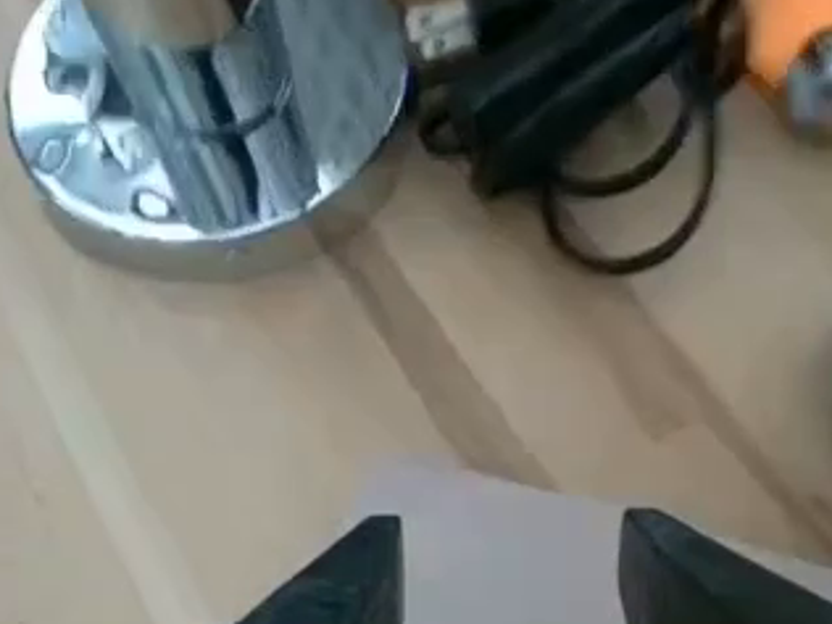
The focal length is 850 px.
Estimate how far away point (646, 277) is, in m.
0.204
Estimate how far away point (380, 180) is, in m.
0.209
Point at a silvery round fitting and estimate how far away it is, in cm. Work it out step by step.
Position in the image: (204, 148)
Endpoints: (18, 156), (403, 82)
Size in the image = sqrt((403 - 18)^2 + (156 - 82)^2) = 392 px
Actual size ≈ 9.5 cm
Distance = focal length * actual size / size in the image = 850 * 9.5 / 392 = 20.6 cm
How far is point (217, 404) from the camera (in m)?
0.195
